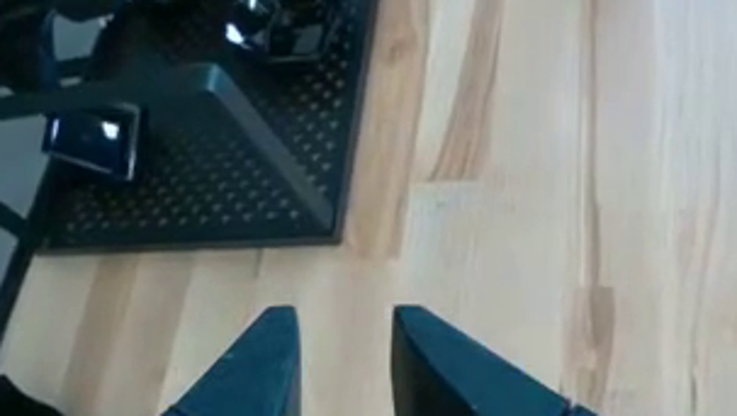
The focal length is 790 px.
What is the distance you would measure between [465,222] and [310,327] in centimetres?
10.3

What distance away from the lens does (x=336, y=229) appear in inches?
18.06

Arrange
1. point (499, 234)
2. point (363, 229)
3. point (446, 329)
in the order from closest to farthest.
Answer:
point (446, 329)
point (499, 234)
point (363, 229)

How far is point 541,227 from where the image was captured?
1.390 ft

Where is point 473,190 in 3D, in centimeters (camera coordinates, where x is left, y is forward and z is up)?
(-5.7, 45.0, 0.9)

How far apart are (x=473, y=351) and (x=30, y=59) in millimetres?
430

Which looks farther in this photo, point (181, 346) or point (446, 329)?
point (181, 346)

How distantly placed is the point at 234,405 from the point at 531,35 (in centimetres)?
44.7

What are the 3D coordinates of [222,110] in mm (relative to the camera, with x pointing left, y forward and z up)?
(66, 352, 44)

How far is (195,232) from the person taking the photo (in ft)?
1.637

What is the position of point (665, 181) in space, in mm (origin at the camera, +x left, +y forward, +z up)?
(-147, 414, 13)

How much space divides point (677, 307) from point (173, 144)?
337mm

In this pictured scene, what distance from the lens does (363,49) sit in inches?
20.74

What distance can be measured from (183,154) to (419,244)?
190 millimetres

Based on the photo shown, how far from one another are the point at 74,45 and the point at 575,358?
48.5 cm

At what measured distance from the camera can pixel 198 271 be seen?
48.6 cm

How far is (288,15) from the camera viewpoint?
0.540m

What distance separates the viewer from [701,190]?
1.329 ft

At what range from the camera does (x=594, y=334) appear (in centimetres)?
38.6

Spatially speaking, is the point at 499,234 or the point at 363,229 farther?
the point at 363,229

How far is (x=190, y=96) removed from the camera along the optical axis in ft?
1.127

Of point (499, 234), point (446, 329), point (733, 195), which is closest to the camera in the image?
point (446, 329)

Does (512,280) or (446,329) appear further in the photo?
(512,280)
